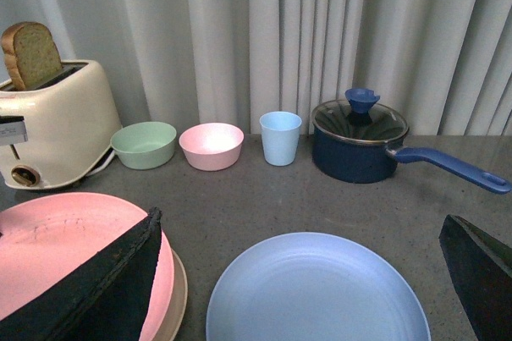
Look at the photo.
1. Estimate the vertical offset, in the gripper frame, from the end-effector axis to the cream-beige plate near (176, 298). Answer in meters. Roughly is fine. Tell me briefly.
It's 0.24 metres down in the gripper's frame.
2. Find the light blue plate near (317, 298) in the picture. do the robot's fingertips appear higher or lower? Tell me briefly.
In the picture, the robot's fingertips appear higher than the light blue plate near (317, 298).
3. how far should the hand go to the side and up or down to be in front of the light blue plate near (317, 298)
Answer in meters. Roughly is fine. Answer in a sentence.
Relative to where the gripper currently aims, the light blue plate near (317, 298) lies 0.04 metres to the right and 0.27 metres down.
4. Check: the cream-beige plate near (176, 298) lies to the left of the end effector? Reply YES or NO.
YES.
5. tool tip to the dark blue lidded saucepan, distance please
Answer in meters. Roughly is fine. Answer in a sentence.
From the fingertips, the distance to the dark blue lidded saucepan comes to 0.45 metres.
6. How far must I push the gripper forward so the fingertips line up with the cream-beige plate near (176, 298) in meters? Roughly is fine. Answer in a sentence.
The cream-beige plate near (176, 298) lies ahead of the gripper tips, along the gripper axis, by 0.15 metres.
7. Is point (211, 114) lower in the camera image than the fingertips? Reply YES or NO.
NO.
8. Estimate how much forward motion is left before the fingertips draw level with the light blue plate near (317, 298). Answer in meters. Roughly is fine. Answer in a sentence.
The approach-axis offset between the TCP and the light blue plate near (317, 298) is 0.17 metres.
